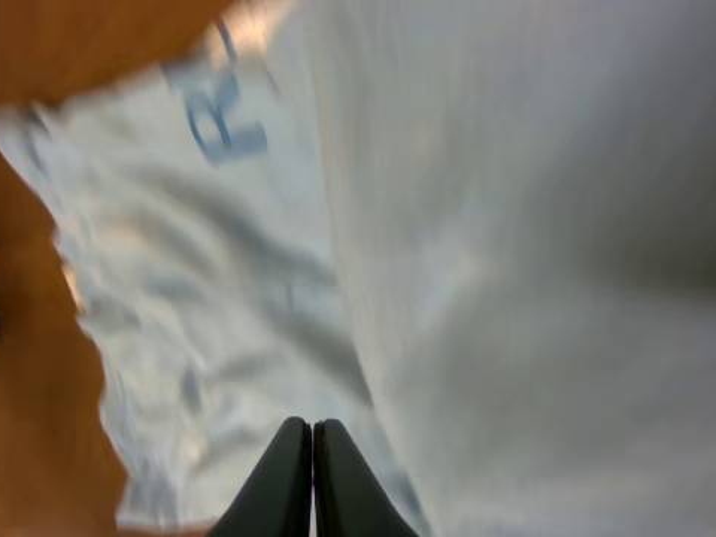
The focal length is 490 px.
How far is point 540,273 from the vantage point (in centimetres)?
14.5

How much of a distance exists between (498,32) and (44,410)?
0.461 metres

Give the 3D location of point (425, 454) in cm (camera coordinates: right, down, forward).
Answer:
(2.4, 6.8, 18.1)

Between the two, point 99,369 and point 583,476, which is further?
point 99,369

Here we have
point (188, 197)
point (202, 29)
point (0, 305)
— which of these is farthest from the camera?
point (0, 305)

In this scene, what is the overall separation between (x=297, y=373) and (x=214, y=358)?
5.3 centimetres

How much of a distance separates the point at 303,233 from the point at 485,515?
0.123m

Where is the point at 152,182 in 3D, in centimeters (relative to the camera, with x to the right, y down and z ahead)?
(-9.7, -4.1, 22.0)

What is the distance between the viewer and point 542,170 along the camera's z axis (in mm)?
138

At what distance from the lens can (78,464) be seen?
1.298 feet

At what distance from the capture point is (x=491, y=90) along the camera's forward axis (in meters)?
0.140

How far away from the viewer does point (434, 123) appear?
5.90 inches

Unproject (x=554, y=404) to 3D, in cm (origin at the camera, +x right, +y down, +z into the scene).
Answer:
(5.9, 4.2, 15.4)

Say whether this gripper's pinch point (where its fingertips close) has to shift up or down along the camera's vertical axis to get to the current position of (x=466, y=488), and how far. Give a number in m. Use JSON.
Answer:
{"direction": "down", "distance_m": 0.045}

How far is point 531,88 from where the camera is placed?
0.135 meters

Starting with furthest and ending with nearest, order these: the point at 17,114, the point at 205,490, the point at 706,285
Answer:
the point at 17,114 → the point at 205,490 → the point at 706,285

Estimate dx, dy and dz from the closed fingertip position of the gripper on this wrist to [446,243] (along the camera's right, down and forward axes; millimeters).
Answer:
(37, -42, 63)

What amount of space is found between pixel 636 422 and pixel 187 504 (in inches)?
9.33

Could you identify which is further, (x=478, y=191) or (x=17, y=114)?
(x=17, y=114)

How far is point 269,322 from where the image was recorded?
20.7cm

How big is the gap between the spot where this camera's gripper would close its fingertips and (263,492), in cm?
3.3

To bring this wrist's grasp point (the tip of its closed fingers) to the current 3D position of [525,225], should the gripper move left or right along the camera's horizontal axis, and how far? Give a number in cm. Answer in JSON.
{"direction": "right", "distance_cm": 5.7}

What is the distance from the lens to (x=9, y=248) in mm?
352

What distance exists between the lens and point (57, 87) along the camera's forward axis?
10.11 inches

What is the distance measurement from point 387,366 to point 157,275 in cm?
13.0

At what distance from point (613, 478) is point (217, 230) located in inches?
6.71

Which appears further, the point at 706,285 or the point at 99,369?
the point at 99,369
